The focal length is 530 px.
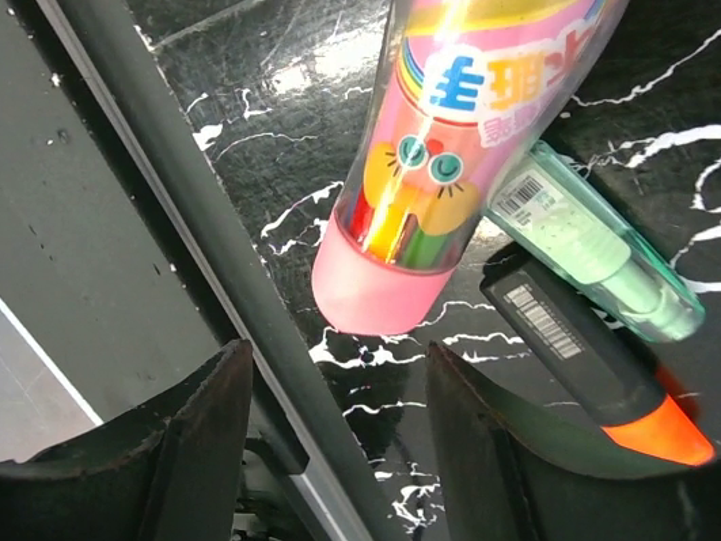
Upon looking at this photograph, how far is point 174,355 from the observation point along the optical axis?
0.867 ft

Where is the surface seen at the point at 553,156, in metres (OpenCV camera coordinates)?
(0.056, -0.033, 0.157)

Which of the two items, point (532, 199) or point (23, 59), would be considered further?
point (23, 59)

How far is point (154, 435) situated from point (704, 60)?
0.520ft

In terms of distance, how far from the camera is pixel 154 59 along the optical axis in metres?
0.184

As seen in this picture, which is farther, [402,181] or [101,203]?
[101,203]

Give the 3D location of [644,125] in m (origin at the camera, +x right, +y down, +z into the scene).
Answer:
(0.081, -0.041, 0.154)

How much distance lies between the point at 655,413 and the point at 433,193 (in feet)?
0.403

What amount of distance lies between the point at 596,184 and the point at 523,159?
2.9cm

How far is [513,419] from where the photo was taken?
90 millimetres

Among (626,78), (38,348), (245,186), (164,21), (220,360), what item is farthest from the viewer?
(38,348)

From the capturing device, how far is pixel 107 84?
195 mm

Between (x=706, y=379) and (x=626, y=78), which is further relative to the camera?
(x=706, y=379)

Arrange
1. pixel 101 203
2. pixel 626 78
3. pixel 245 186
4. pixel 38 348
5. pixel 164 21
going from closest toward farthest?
pixel 626 78 → pixel 164 21 → pixel 245 186 → pixel 101 203 → pixel 38 348

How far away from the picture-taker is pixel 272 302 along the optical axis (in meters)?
0.234

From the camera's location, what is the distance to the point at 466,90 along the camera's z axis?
119 millimetres

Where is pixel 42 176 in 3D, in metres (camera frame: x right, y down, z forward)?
(-0.136, -0.040, 0.222)

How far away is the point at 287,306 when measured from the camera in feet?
0.756

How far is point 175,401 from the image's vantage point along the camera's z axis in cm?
9.8

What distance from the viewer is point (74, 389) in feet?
1.009

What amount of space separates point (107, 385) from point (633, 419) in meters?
0.263

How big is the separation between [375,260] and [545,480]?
0.097 m
